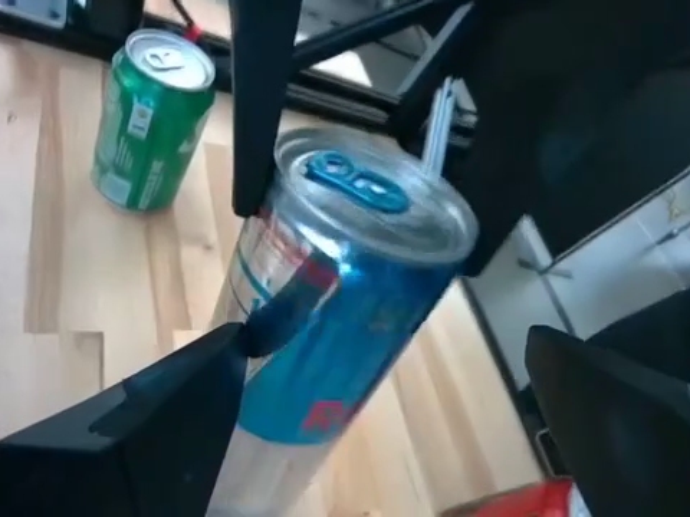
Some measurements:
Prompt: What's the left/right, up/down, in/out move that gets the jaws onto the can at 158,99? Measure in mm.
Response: 125 millimeters to the left / 53 millimeters up / 202 millimeters forward

